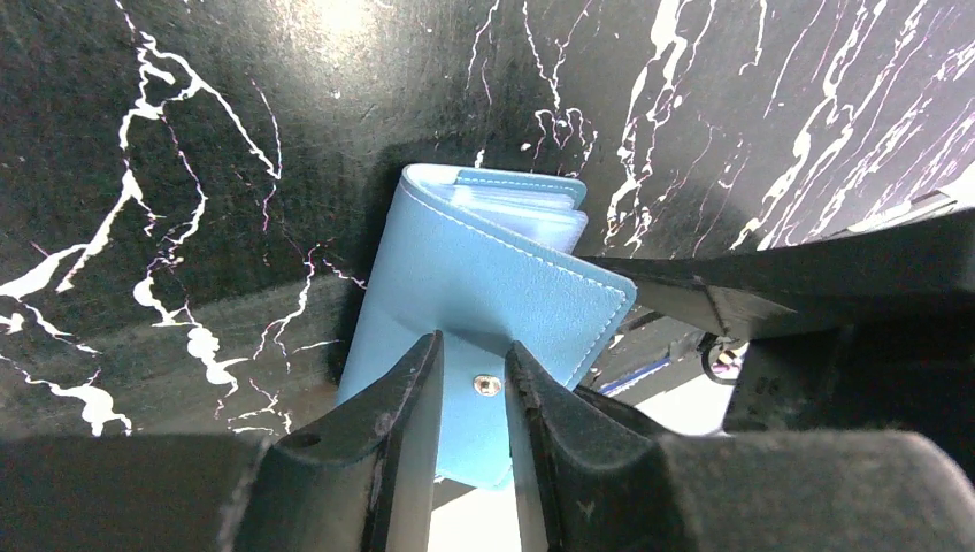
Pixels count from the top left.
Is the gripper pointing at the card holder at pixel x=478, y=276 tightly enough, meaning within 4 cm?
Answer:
yes
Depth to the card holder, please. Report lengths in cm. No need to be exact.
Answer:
14 cm
